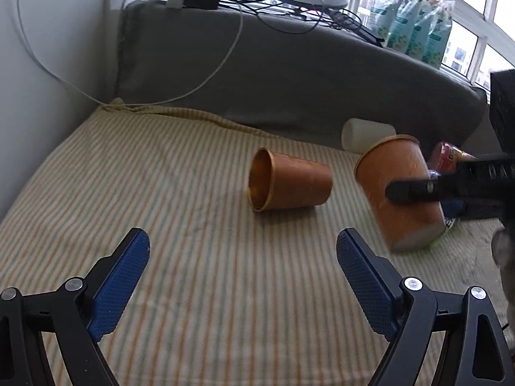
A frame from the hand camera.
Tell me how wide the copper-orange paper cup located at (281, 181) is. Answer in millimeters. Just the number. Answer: 58
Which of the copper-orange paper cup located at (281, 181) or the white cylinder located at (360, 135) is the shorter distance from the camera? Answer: copper-orange paper cup
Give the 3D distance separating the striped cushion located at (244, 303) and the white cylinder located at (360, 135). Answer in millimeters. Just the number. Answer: 372
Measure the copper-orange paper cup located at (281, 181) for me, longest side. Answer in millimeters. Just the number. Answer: 104
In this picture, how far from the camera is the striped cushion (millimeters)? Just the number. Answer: 203
